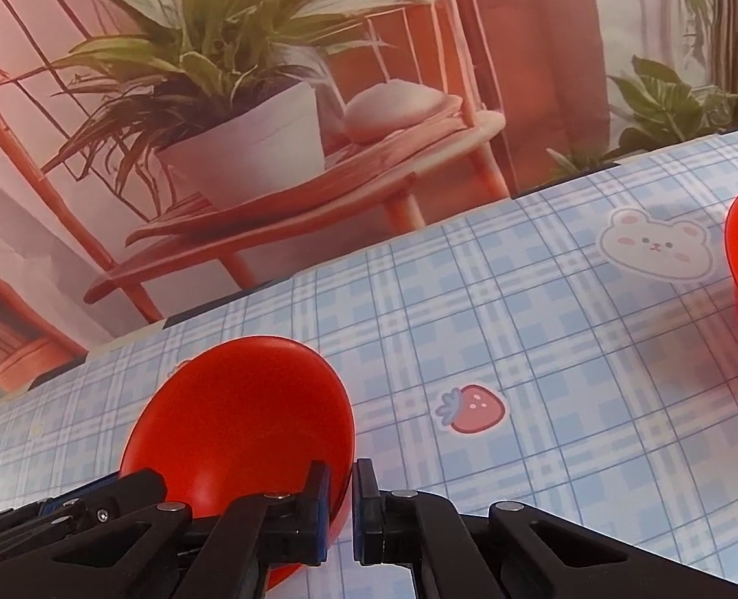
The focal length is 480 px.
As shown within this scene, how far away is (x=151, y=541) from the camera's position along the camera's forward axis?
0.222 feet

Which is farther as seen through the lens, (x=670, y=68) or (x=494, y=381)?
(x=670, y=68)

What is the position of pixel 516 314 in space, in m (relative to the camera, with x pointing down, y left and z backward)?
(0.006, -0.074, -0.237)

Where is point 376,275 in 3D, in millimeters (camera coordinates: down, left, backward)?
(-14, -4, -291)

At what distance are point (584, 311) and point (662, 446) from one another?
0.08 m

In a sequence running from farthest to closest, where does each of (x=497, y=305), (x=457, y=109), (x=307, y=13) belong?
(x=457, y=109), (x=307, y=13), (x=497, y=305)

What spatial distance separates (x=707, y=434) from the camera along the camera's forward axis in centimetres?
16.3

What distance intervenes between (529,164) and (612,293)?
0.896ft

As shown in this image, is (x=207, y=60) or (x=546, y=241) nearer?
(x=546, y=241)

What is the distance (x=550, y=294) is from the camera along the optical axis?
23.6cm

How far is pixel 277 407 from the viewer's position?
0.20m

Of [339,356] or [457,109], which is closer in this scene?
[339,356]

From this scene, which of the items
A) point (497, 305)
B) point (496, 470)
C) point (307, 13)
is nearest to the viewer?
point (496, 470)

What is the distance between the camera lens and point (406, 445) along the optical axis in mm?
213

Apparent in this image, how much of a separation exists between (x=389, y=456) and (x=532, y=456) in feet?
0.21

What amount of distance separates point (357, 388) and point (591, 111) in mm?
369

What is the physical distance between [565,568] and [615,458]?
0.454 feet

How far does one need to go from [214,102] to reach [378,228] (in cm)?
19.9

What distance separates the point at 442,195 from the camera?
0.46m

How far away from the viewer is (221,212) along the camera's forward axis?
435mm

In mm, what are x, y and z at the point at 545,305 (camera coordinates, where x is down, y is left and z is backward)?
(2, -89, -234)

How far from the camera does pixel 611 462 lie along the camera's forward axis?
0.17 m

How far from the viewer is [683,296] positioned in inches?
8.13
